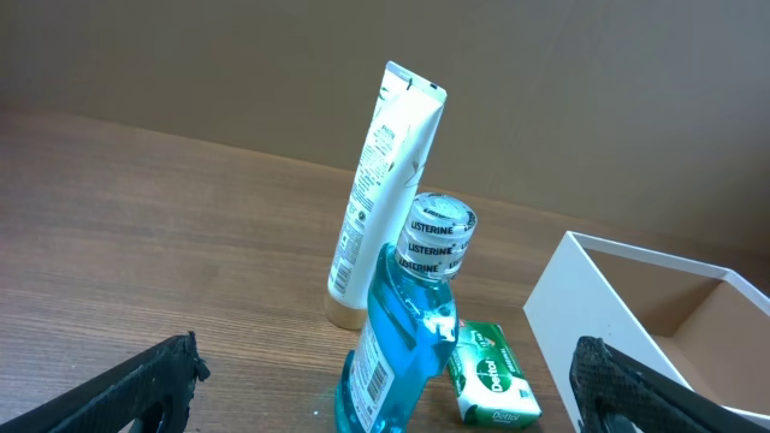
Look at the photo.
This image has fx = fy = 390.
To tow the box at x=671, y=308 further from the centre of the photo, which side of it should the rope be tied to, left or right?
right
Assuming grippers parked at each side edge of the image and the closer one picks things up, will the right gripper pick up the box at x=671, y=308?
yes
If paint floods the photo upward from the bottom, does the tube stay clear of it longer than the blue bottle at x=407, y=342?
yes
